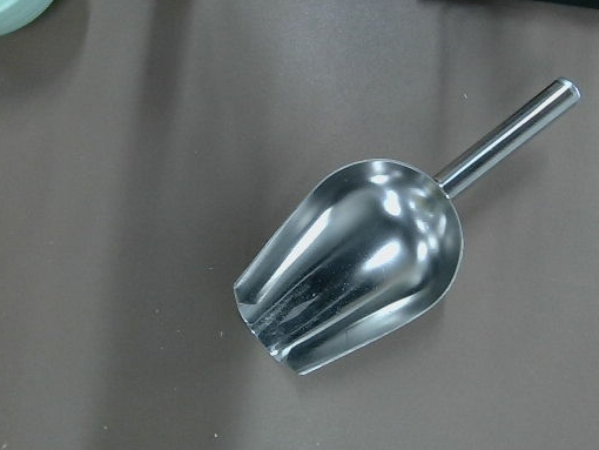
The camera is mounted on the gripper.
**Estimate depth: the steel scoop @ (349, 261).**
About 0.326 m.

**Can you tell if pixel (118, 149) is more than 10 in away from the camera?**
Yep.

